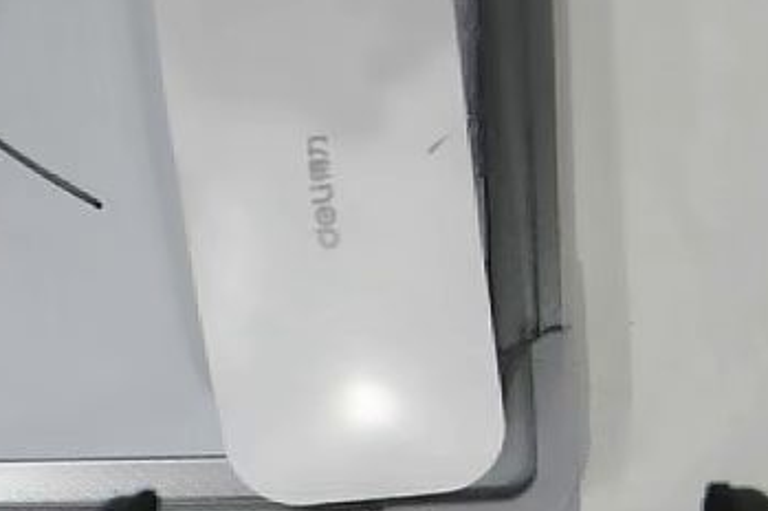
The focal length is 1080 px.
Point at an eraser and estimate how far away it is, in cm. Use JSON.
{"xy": [324, 177], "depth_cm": 21.2}
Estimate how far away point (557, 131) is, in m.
0.243
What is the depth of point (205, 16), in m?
0.214
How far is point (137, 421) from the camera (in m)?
0.257
